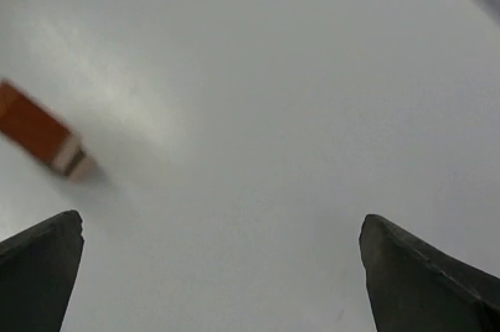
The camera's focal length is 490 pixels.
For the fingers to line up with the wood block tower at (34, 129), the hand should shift 133 mm left.
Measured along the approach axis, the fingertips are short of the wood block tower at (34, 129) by 145 mm.
